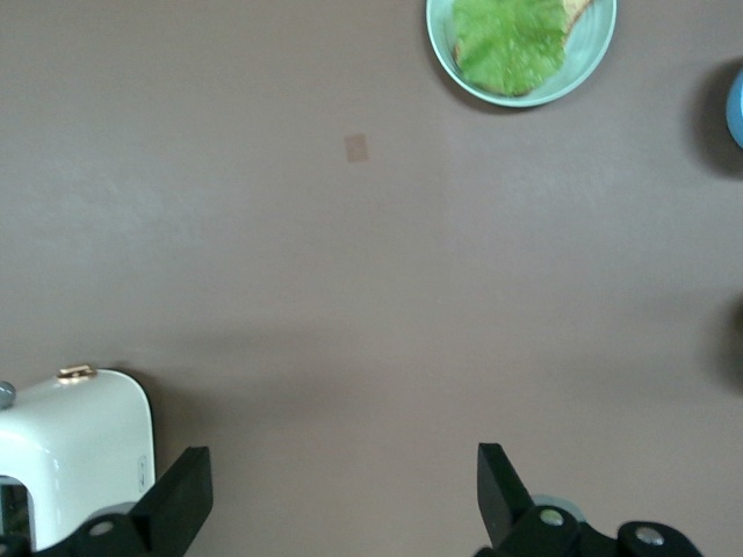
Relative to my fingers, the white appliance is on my left.
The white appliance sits 44.0 cm from the camera.
